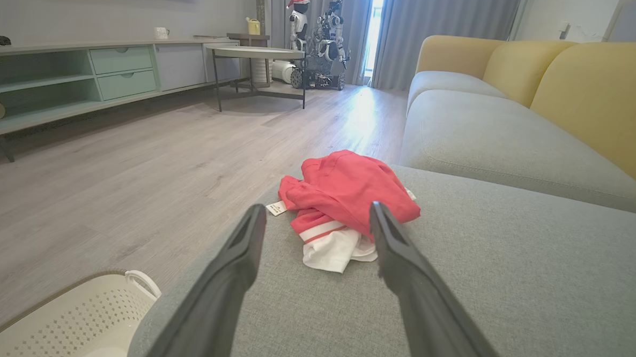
**Question:** Give me the range from the camera to the surface at (57, 185).
(1) 0.6 meters
(2) 1.0 meters
**Answer:** 2

**Question:** does the camera sit more than 5 meters from the wooden floor seen at (364, 113)
(1) Yes
(2) No
**Answer:** 2

**Question:** Please determine how far apart the surface at (332, 17) and the wooden floor seen at (364, 113) are.
(1) 1.6 meters
(2) 0.7 meters
**Answer:** 1

**Question:** Report the point-to-point distance between the surface at (552, 237) and the surface at (57, 185).
(1) 3.4 meters
(2) 1.6 meters
(3) 2.3 meters
(4) 1.0 meters
**Answer:** 2

**Question:** Could you estimate how far the surface at (133, 17) is from the camera?
(1) 0.9 meters
(2) 1.9 meters
**Answer:** 2

**Question:** What's farther from the viewpoint: the surface at (378, 101) or the surface at (552, 237)?
(1) the surface at (552, 237)
(2) the surface at (378, 101)
**Answer:** 2

